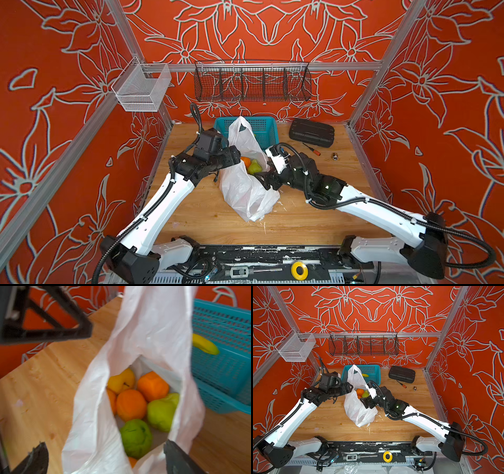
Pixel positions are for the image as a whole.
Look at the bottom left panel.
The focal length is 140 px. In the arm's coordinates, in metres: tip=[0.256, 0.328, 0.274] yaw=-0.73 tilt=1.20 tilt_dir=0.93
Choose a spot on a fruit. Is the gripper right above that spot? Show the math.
Fruit: at (137, 408)
Where the gripper would land: (124, 471)
Error right in the picture ≈ 0.027 m
Error up in the picture ≈ 0.125 m
Picture right, in the arm's axes = (cos(yaw), sin(yaw)) = (cos(-0.73), sin(-0.73)) = (0.745, -0.667)
Picture up, in the arm's axes = (-sin(yaw), cos(yaw)) = (0.667, 0.745)
Move = error right × picture right + error up × picture up = 0.027 × (0.745, -0.667) + 0.125 × (0.667, 0.745) = (0.103, 0.075) m
New position = tip + move = (0.256, 0.328) + (0.103, 0.075) = (0.359, 0.403) m
Distance to move = √(0.103² + 0.075²) = 0.127 m
Lined up (within 0.02 m)? 0.127 ≥ 0.02, so no
